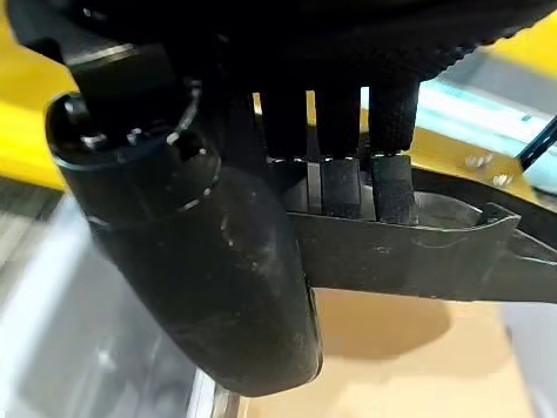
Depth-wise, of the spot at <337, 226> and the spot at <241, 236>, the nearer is the spot at <241, 236>.
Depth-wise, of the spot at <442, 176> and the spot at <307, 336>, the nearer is the spot at <307, 336>.
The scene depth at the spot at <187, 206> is 0.06 m.
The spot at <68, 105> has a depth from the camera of 0.05 m.
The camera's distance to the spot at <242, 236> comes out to 0.06 m.
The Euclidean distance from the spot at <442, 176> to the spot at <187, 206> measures 0.14 m.
